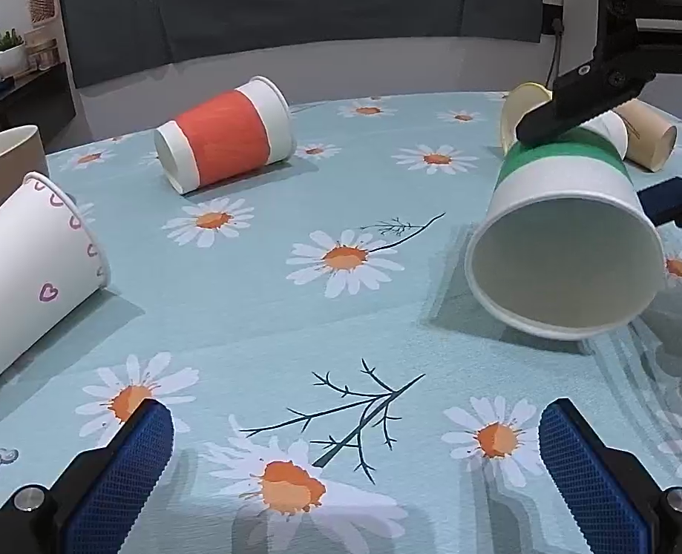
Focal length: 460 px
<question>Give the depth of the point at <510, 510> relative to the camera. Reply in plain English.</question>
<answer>The camera is 12.7 centimetres from the point at <510, 510>.</answer>
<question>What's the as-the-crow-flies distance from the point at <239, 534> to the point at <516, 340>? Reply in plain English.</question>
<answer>Approximately 13.8 centimetres.</answer>
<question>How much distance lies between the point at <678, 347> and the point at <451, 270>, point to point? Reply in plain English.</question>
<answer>Around 12.7 centimetres, point to point.</answer>
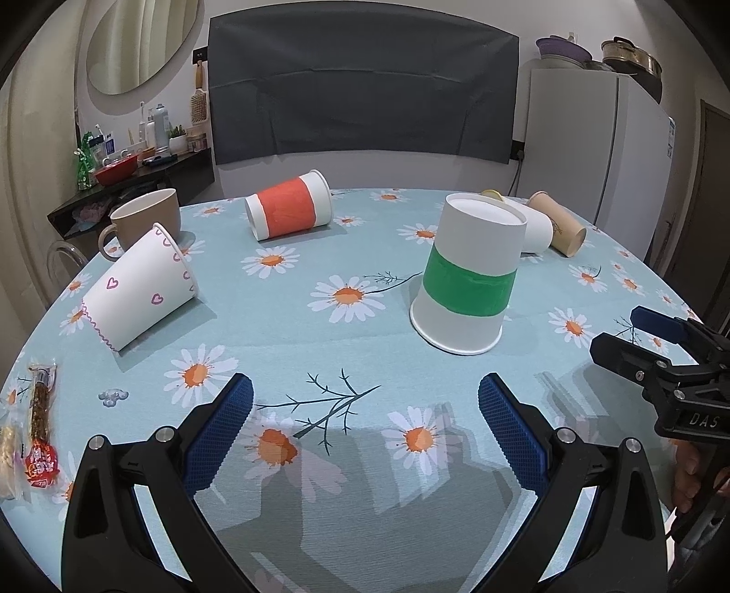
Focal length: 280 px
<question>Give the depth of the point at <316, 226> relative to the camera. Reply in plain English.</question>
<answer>The camera is 32.6 centimetres from the point at <316, 226>.</answer>
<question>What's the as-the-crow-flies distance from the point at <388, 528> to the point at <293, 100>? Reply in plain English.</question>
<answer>Approximately 104.6 centimetres.</answer>
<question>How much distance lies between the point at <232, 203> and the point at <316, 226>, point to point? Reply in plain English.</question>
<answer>Around 22.0 centimetres, point to point.</answer>
